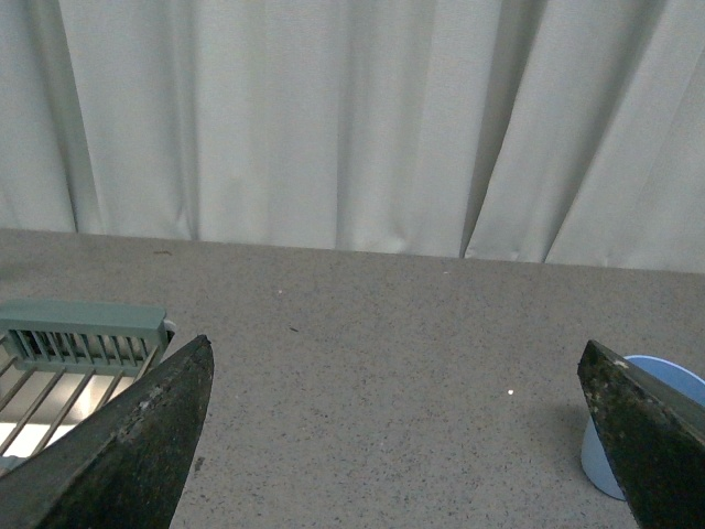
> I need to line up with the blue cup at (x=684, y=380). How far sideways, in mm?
right: 252 mm
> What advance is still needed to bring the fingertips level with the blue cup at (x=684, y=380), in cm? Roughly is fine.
17 cm
